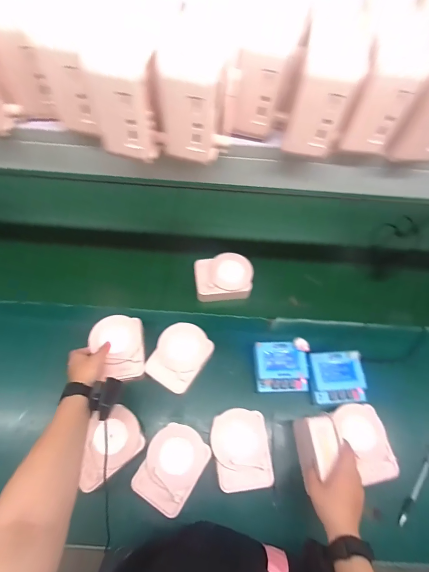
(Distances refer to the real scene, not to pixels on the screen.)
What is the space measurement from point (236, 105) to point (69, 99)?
154mm

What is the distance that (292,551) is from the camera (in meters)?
0.520

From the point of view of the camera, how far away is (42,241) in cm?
77.9

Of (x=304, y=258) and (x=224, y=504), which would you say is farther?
(x=304, y=258)

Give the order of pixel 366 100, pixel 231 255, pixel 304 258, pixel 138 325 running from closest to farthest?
pixel 366 100 → pixel 138 325 → pixel 231 255 → pixel 304 258

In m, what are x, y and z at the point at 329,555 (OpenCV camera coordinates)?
(0.159, 0.372, 0.420)

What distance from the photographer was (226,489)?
536mm

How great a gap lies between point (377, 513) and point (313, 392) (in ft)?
0.757

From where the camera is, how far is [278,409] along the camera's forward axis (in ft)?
2.106

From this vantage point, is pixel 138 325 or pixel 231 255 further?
pixel 231 255

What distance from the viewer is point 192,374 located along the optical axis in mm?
617

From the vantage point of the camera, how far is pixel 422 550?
0.560 m

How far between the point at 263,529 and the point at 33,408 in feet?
1.918

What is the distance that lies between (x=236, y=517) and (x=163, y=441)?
0.628 feet

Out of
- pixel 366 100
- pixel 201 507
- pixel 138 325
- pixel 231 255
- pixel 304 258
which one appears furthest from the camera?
pixel 304 258

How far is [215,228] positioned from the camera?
0.971 m

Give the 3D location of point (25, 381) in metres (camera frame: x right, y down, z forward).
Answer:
(-0.455, 0.232, 0.749)

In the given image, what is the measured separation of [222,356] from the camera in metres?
0.696

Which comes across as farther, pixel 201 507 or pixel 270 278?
pixel 270 278

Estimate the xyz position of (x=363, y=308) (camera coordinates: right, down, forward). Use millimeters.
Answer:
(402, 61, 837)

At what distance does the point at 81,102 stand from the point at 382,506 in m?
0.773

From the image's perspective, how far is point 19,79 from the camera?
0.300 meters

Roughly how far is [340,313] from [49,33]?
0.820m
